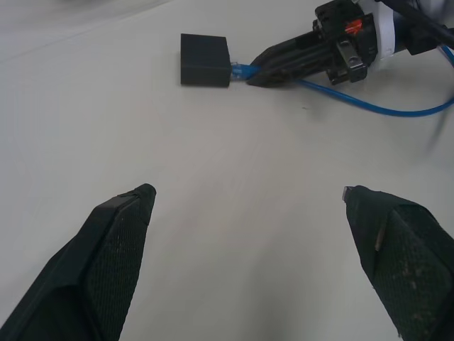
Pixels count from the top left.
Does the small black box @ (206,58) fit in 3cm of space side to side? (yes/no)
No
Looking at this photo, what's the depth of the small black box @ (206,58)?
From where the picture was taken, the small black box @ (206,58) is about 24.5cm away.
